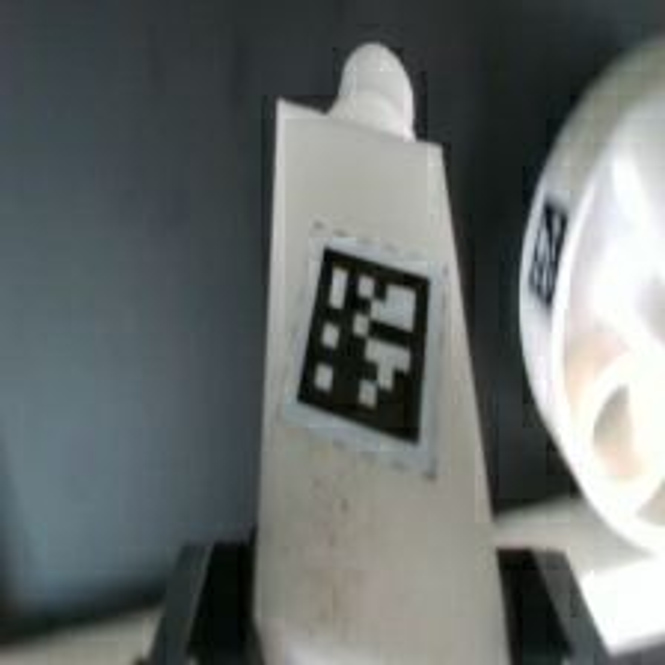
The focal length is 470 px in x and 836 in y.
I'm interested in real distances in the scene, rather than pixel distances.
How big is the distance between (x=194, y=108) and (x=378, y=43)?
2.63 inches

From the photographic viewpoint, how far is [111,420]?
0.637 ft

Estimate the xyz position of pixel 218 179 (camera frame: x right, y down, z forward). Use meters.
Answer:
(-0.044, -0.031, 0.174)

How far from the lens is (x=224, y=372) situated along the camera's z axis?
0.622ft

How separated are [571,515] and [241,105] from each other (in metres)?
0.16

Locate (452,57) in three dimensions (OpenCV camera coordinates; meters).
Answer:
(0.041, -0.053, 0.165)

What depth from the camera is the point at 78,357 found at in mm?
188

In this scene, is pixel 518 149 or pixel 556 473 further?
pixel 556 473

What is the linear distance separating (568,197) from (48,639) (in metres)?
0.24

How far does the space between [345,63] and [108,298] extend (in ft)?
0.34

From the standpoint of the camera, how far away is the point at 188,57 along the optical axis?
165 millimetres

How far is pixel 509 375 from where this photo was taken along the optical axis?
0.19 metres

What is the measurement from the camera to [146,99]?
0.552ft

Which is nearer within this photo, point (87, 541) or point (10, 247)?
point (10, 247)

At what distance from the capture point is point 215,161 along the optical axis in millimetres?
172

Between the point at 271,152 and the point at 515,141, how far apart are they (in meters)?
0.09

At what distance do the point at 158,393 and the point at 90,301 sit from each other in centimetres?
3.2

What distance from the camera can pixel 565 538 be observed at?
18.6 centimetres

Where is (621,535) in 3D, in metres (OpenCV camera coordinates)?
(0.109, 0.045, 0.180)

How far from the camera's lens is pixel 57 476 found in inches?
7.86
